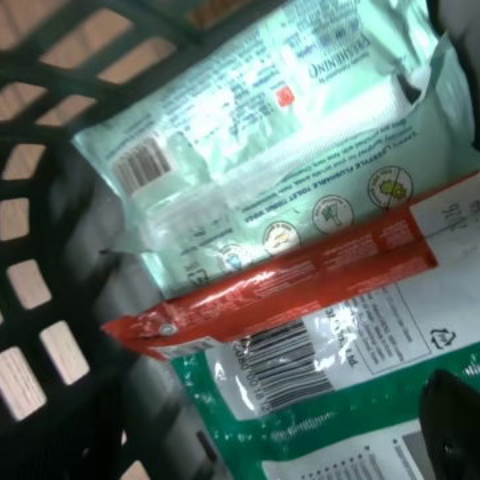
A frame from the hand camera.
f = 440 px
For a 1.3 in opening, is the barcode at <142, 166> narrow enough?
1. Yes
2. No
1
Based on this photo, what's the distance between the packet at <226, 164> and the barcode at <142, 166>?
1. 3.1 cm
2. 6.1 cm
1
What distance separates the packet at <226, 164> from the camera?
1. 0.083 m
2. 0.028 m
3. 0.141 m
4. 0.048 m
3
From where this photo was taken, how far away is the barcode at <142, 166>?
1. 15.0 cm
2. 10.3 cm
1
